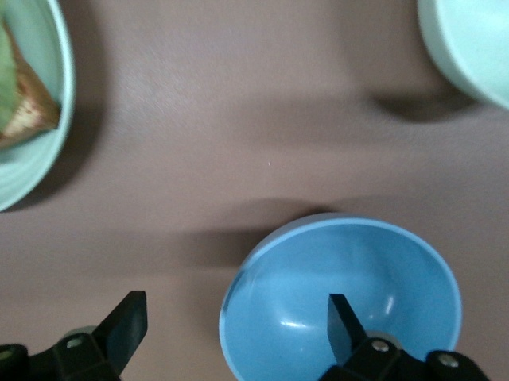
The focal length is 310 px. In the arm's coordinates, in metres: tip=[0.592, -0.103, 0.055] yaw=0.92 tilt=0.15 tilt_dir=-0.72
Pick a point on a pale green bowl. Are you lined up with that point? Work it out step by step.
Pale green bowl: pixel (465, 32)
Where the gripper would land: (240, 282)
Offset right in the picture ≈ 0.129 m
Offset up in the picture ≈ 0.145 m
Picture right, in the arm's axes = (cos(yaw), sin(yaw)) = (cos(0.92), sin(0.92)) = (0.606, 0.796)
Picture up, in the arm's axes = (-sin(yaw), cos(yaw)) = (-0.796, 0.606)
Move = offset right × picture right + offset up × picture up = 0.129 × (0.606, 0.796) + 0.145 × (-0.796, 0.606) = (-0.037, 0.191) m
Goal = tip + move = (0.592, -0.103) + (-0.037, 0.191) = (0.555, 0.088) m
Distance to move = √((-0.037)² + 0.191²) = 0.195 m
Lined up (within 0.02 m)? 0.195 ≥ 0.02, so no
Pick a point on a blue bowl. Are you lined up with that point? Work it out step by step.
Blue bowl: pixel (400, 287)
Where the gripper would land: (240, 282)
Offset right in the picture ≈ 0.105 m
Offset up in the picture ≈ -0.013 m
Picture right, in the arm's axes = (cos(yaw), sin(yaw)) = (cos(0.92), sin(0.92)) = (0.606, 0.796)
Picture up, in the arm's axes = (-sin(yaw), cos(yaw)) = (-0.796, 0.606)
Move = offset right × picture right + offset up × picture up = 0.105 × (0.606, 0.796) + (-0.013) × (-0.796, 0.606) = (0.074, 0.076) m
Goal = tip + move = (0.592, -0.103) + (0.074, 0.076) = (0.666, -0.027) m
Distance to move = √(0.074² + 0.076²) = 0.106 m
Lined up (within 0.02 m)? 0.106 ≥ 0.02, so no
